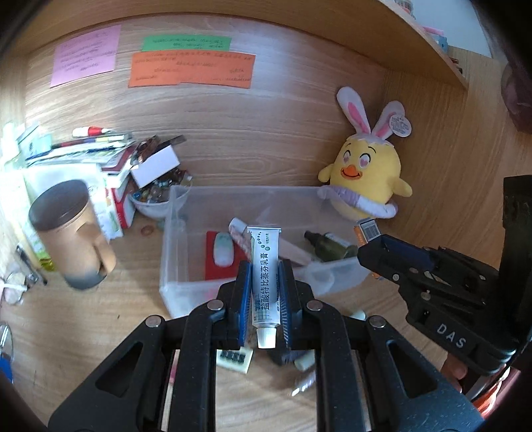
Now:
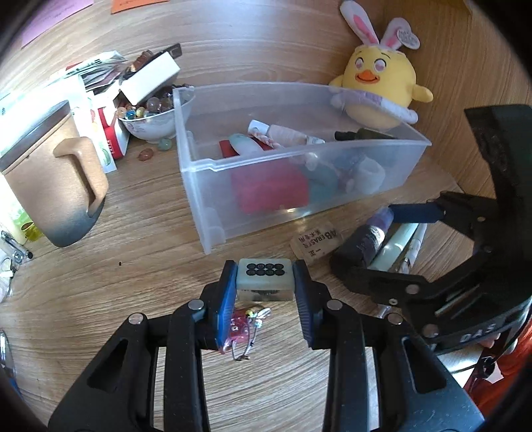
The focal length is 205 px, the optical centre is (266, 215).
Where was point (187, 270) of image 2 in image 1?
hidden
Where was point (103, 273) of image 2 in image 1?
[105, 319]
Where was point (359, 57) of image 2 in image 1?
[347, 150]
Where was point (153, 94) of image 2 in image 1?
[157, 179]
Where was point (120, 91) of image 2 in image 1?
[129, 173]
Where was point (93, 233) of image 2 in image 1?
[100, 287]
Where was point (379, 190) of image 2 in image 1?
[330, 292]
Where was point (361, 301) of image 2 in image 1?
[282, 379]
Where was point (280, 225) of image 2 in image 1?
hidden
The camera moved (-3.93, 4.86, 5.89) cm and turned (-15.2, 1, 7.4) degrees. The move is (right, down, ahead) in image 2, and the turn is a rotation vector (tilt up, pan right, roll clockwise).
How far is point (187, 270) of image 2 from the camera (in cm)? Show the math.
Match in image 1: hidden, so can't triangulate
Depth by eye ≈ 13.3 cm
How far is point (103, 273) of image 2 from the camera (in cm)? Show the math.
Match in image 1: (105, 319)
Lens distortion: too large to triangulate
Depth by eye ≈ 11.8 cm
